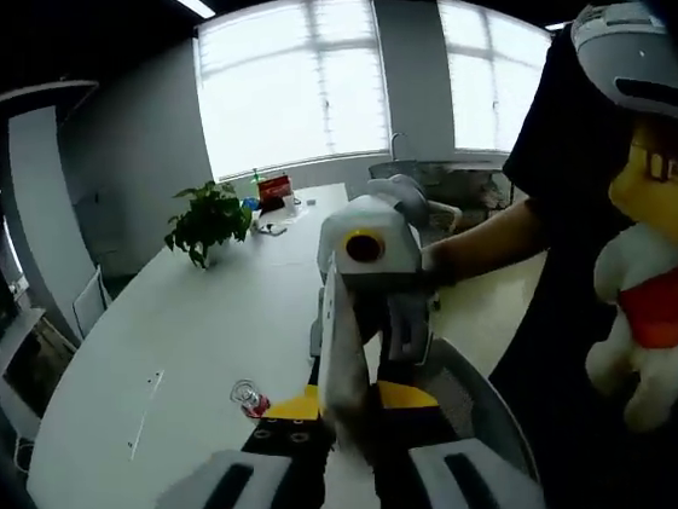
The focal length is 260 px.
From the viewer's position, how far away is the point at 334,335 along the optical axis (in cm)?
8.9

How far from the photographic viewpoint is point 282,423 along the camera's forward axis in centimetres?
7.3

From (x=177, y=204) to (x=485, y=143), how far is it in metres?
3.402

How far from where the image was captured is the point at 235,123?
6.947ft

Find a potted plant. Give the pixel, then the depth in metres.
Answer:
[204, 218], 0.897 metres

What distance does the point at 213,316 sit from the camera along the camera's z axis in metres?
0.709

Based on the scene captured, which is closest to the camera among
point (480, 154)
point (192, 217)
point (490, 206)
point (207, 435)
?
point (207, 435)

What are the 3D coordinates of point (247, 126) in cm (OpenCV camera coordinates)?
(-89.3, -124.9, 214.3)

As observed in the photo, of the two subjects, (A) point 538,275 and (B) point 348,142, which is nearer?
(A) point 538,275

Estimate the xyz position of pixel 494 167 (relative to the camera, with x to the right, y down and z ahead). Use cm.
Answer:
(147.6, -85.3, 200.9)

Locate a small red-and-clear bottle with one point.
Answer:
(248, 399)

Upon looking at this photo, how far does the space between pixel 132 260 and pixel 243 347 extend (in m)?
3.221

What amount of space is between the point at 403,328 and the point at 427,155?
8.159ft

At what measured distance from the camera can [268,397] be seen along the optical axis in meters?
0.452

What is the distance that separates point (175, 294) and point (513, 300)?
211.3 cm

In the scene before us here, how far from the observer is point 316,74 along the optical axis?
6.414 ft

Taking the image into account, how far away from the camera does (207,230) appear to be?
90.0 centimetres

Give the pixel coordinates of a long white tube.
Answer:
[339,353]

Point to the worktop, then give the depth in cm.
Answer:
[196,330], 65.7 cm

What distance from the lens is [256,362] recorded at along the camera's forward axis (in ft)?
1.775

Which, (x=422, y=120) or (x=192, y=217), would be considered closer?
(x=192, y=217)
